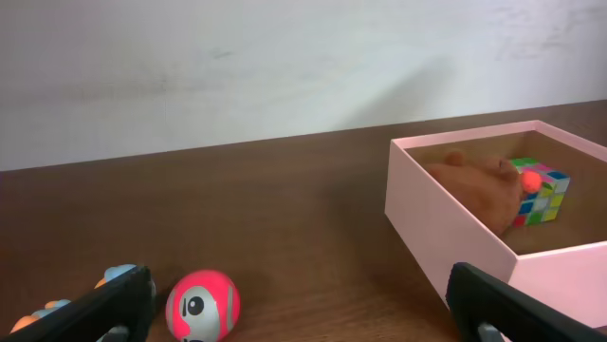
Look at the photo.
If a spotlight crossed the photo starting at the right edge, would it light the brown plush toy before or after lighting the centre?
before
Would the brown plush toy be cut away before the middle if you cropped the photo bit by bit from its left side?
no
